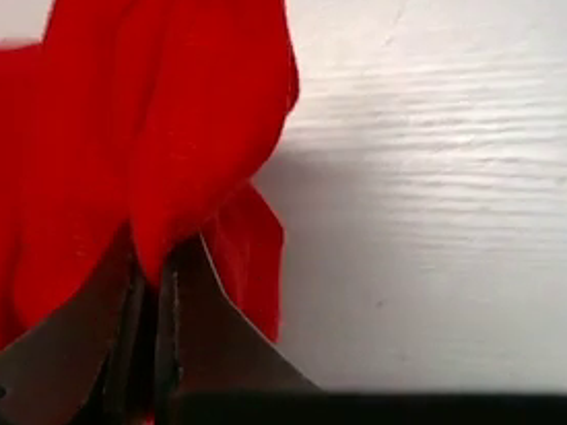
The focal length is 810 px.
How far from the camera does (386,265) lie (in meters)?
0.34

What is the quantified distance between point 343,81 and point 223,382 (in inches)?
10.88

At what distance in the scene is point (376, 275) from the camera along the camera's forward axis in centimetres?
33.8

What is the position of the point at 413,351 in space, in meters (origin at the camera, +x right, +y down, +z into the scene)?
(0.051, 0.055, 0.334)

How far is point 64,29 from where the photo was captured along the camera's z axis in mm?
155

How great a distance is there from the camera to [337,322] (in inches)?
13.35

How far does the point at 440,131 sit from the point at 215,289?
9.53 inches

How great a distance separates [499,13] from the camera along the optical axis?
0.34 metres

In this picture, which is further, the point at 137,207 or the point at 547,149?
the point at 547,149

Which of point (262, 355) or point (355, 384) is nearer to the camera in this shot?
point (262, 355)

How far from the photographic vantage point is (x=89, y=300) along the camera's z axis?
0.10 metres

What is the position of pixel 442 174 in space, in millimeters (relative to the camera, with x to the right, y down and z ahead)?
(63, -16, 335)

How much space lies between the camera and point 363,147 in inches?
13.44

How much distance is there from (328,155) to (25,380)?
27.3 cm

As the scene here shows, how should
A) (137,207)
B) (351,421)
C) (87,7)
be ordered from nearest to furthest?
(351,421)
(137,207)
(87,7)

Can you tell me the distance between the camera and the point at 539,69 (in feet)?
1.09

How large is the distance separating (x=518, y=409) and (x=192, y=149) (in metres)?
0.10

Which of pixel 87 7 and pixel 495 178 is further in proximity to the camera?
pixel 495 178

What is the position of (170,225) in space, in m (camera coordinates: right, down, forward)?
(-0.018, 0.002, 0.125)

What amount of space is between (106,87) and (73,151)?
0.54 inches

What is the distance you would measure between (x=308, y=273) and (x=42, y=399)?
27.2 cm

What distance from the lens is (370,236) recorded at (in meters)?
0.34

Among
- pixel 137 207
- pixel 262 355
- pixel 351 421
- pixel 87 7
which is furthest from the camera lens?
pixel 87 7
